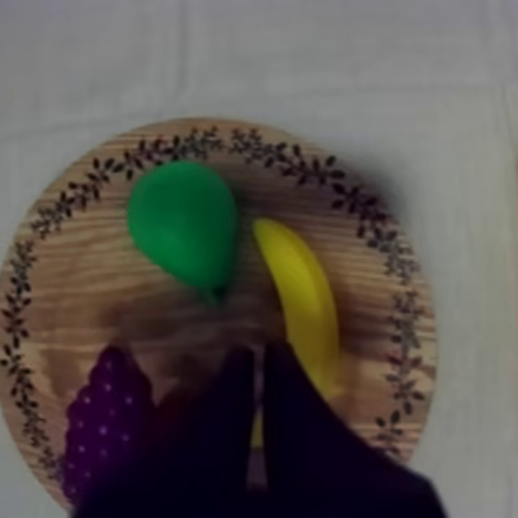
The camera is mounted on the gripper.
Q: How broad is the curved yellow banana? A rough figure will do.
A: 3 cm
Q: What is the real-world size of the curved yellow banana at its longest? A rough figure will do.
A: 10 cm
Q: The curved yellow banana at [303, 303] and the round wooden board at [69, 310]: distance? A rough figure will do.
A: 16 cm
